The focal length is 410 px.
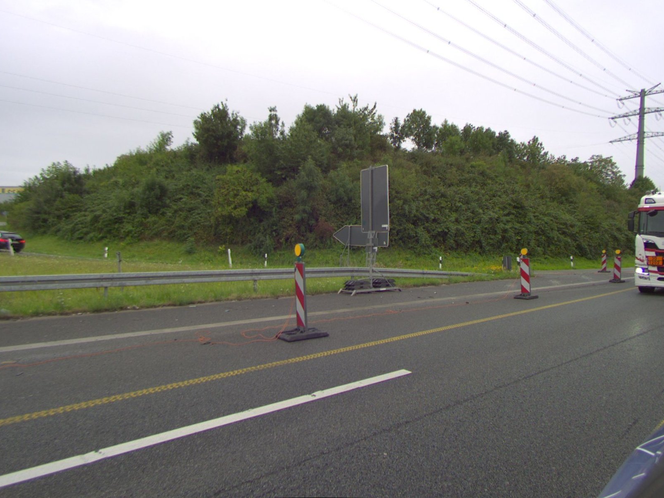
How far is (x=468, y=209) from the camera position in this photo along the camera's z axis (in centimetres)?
3778

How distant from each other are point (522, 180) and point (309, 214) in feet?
96.2

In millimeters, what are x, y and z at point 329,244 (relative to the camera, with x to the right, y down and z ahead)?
(-233, -339, 32559)

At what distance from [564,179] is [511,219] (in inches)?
856

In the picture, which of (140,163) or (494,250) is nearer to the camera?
(494,250)

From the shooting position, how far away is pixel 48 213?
39414mm

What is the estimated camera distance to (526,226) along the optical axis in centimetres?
3839

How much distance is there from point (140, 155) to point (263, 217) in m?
21.2

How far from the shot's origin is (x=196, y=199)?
36062mm

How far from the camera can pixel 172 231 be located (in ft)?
112

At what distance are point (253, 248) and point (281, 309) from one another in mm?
23383

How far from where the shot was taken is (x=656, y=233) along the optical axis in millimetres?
14185

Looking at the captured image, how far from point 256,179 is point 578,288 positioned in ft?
79.5

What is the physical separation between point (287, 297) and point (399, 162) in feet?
107

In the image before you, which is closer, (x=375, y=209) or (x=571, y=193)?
(x=375, y=209)

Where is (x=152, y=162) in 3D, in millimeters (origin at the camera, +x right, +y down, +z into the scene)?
(-19316, -9025, 43728)

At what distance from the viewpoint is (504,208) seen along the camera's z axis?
1565 inches

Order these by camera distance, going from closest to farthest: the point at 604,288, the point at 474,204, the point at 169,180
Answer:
the point at 604,288 → the point at 169,180 → the point at 474,204

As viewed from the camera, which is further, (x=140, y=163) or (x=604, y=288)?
(x=140, y=163)

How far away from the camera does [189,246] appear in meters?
31.8

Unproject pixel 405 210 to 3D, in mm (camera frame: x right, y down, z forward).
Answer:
(5946, -3028, 33706)

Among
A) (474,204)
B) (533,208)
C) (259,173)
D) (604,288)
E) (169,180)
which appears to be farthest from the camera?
(533,208)

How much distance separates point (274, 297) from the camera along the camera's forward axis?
38.0 ft
